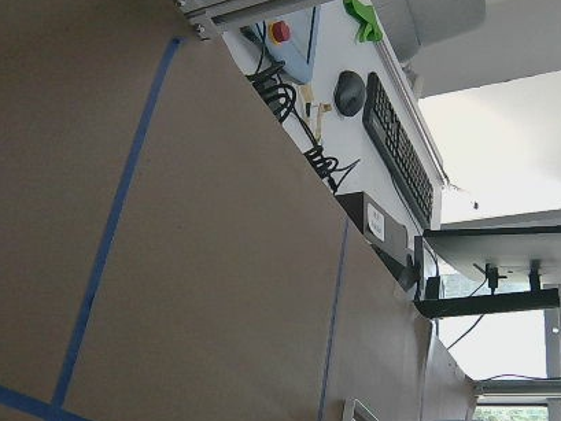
Point x=526, y=106: more than 6 meters from the lens or not? Answer yes or no.
=> no
Camera-wise, point x=13, y=224 or point x=376, y=163, which is closer?
=> Point x=13, y=224.
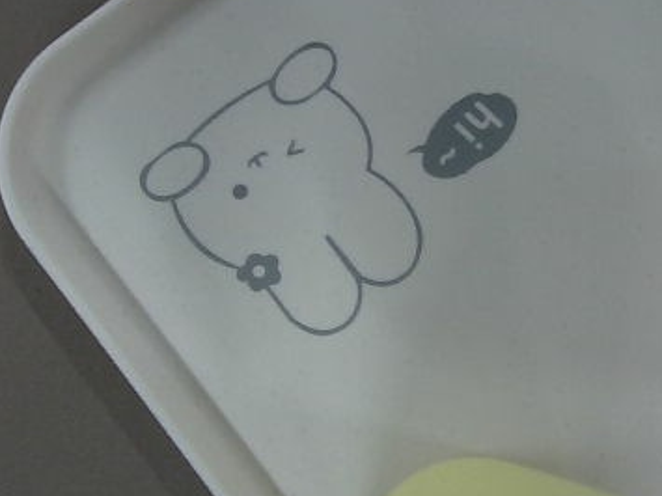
Point x=291, y=407: more than 0.45 meters from the lens or not? Answer yes or no.
=> no
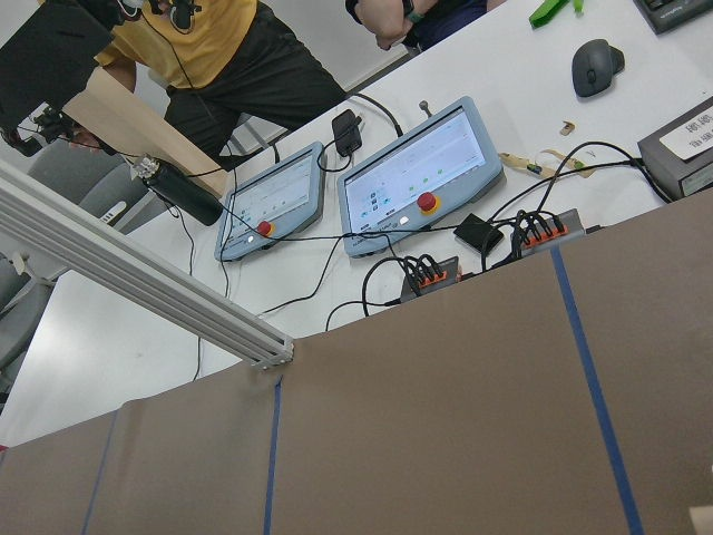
Point x=186, y=414: more than 2 meters from the lens or not? Answer yes or no.
=> no
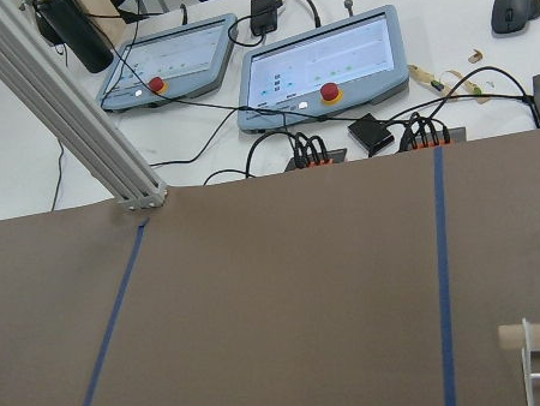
Point x=192, y=12: more than 3 meters from the lens or not? Answer yes or no.
=> no
